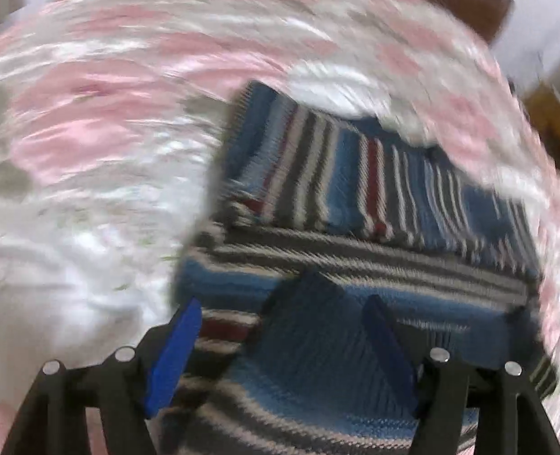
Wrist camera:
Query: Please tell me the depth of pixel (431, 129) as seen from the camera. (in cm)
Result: I'd say 41.4 cm.
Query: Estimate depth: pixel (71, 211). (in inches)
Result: Roughly 6.5 in.
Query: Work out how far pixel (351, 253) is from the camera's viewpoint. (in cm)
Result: About 23.5 cm.
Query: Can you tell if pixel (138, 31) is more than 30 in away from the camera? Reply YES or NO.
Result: NO.
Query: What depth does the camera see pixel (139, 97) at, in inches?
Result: Approximately 9.5 in.
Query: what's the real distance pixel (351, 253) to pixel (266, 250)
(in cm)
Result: They're about 7.7 cm apart.
